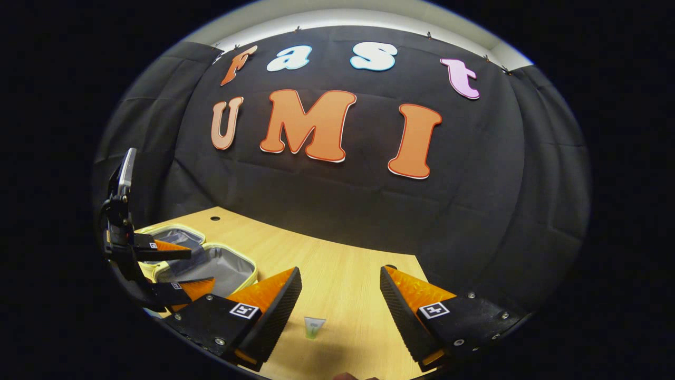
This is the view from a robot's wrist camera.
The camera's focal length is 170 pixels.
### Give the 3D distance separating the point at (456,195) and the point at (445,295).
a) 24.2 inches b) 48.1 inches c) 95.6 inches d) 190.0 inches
a) 24.2 inches

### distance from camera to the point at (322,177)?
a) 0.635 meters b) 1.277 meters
a) 0.635 meters

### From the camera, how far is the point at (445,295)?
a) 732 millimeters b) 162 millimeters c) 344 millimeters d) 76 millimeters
d) 76 millimeters

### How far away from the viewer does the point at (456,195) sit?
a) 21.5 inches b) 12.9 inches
a) 21.5 inches

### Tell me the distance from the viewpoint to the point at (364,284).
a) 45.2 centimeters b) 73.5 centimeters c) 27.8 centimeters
a) 45.2 centimeters

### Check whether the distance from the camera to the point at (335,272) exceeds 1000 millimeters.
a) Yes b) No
b) No

